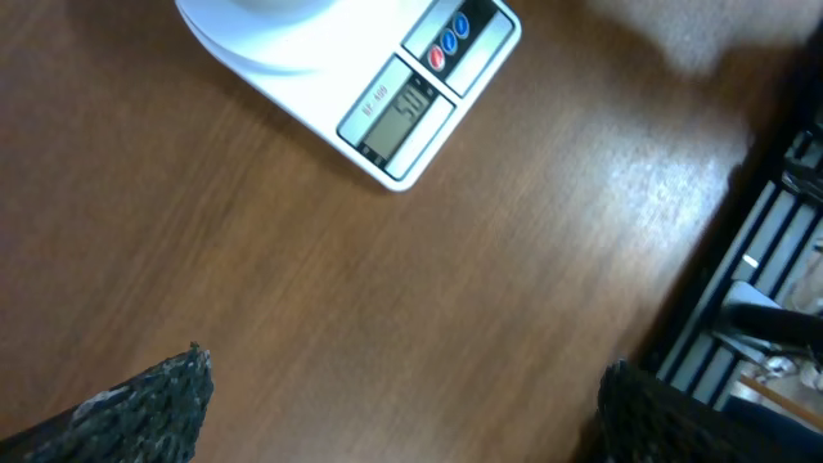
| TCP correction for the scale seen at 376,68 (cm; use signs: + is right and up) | -2.4, +4.8 |
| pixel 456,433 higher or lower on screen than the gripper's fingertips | lower |
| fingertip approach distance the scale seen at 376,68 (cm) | 22.5 |
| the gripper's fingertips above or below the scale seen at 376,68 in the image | below |
